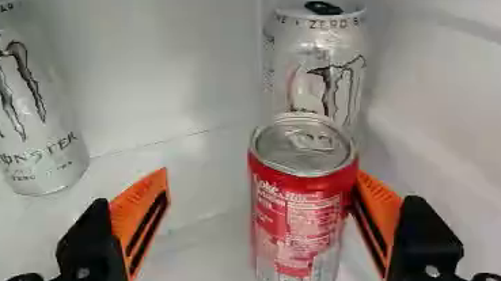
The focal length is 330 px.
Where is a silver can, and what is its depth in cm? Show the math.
Pixel: (322, 64)
Edges: (264, 58), (365, 73)
Size in the image = sqrt((365 - 264)^2 + (73 - 58)^2) = 102 px
Real size ≈ 5.9 cm
Depth = focal length * real size / size in the image = 330 * 5.9 / 102 = 19.1 cm
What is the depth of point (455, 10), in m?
0.158
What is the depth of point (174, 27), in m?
0.306
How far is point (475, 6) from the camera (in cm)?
14.9
